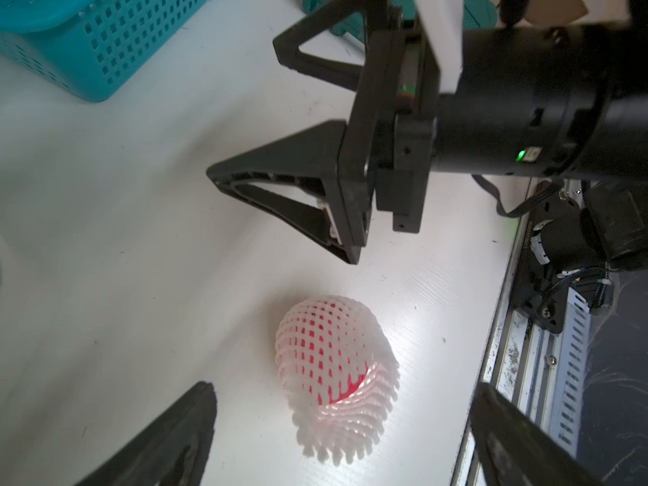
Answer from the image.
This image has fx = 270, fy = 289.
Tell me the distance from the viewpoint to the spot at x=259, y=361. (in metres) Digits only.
0.239
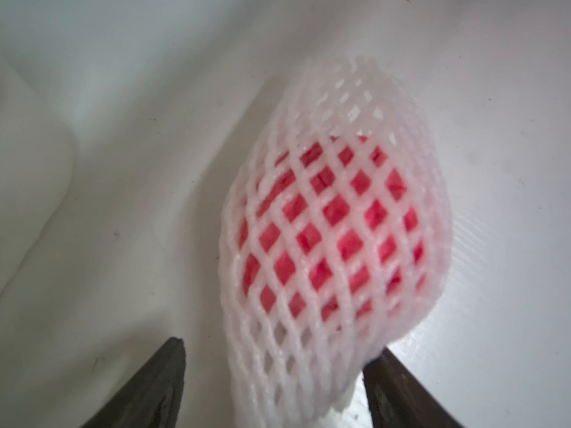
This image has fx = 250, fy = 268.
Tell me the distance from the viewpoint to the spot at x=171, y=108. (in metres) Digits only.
0.146
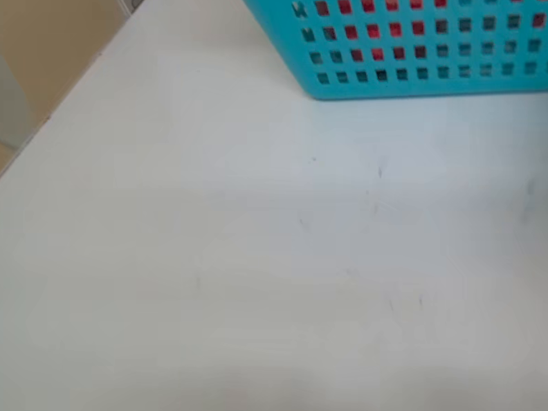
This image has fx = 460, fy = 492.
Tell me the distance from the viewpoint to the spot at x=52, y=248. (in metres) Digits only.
0.257
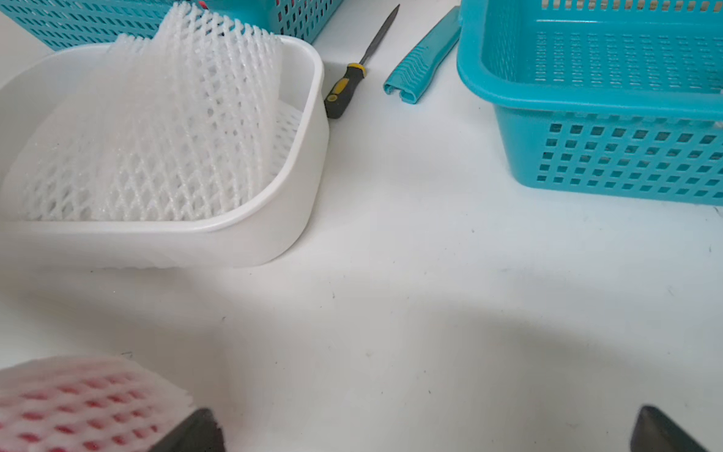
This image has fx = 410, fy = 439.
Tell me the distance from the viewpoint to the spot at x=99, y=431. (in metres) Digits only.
0.175
